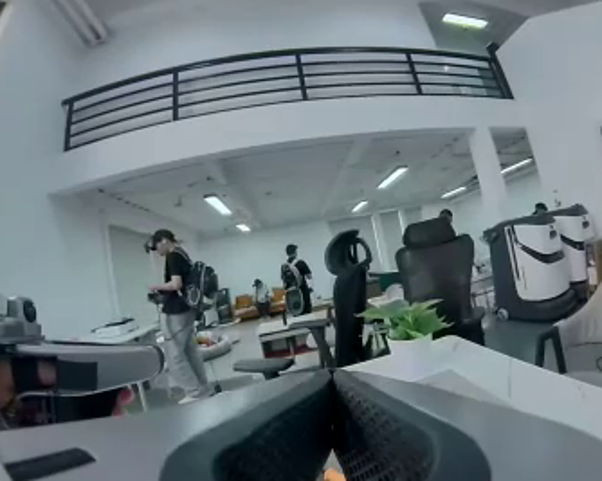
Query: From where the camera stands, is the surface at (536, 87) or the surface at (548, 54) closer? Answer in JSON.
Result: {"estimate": "surface at (548, 54)"}
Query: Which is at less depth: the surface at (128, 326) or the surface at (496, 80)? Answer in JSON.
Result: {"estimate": "surface at (128, 326)"}
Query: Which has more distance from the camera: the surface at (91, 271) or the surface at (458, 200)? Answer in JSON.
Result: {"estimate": "surface at (458, 200)"}
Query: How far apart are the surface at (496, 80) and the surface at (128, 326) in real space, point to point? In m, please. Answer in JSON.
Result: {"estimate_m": 5.54}
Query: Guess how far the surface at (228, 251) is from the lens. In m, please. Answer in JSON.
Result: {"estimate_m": 6.18}
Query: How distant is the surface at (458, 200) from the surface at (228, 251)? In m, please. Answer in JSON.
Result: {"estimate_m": 5.40}
